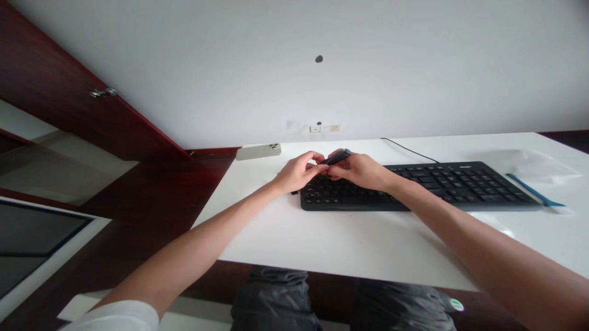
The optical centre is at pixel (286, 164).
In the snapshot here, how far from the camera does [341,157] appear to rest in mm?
284

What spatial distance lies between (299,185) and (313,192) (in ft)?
0.22

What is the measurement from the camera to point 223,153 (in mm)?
1974

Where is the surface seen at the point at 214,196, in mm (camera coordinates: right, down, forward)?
(-195, 115, 386)

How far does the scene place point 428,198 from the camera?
20.8 cm

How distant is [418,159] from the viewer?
381 mm

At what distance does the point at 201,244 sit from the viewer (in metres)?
0.24

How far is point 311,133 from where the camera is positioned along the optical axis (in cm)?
138.3

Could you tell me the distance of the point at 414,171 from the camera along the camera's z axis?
337mm

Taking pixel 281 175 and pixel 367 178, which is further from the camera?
pixel 281 175

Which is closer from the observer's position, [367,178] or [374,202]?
[367,178]

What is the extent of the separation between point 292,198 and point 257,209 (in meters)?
0.10

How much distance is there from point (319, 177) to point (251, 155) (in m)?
0.27

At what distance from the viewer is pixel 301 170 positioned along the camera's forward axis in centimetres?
29.4

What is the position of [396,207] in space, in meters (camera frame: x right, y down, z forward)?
(0.222, 0.115, 0.288)

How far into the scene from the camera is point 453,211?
0.650 ft

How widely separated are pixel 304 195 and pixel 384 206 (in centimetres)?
16.7

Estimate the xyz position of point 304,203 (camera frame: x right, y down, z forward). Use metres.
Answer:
(0.040, 0.115, 0.323)

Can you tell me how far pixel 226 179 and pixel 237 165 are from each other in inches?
2.77

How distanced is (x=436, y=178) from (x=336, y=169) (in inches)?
9.36
